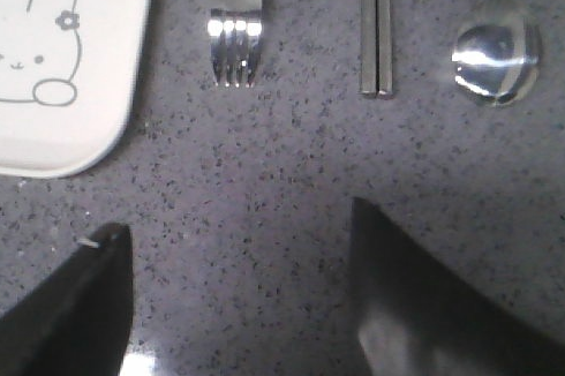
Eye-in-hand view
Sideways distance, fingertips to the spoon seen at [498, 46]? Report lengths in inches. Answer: Roughly 5 in to the right.
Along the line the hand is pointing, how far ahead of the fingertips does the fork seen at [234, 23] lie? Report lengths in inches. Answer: 6 in.
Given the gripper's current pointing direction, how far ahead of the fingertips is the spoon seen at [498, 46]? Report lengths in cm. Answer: 15 cm or so.
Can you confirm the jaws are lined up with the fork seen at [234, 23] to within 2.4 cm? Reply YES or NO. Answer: YES
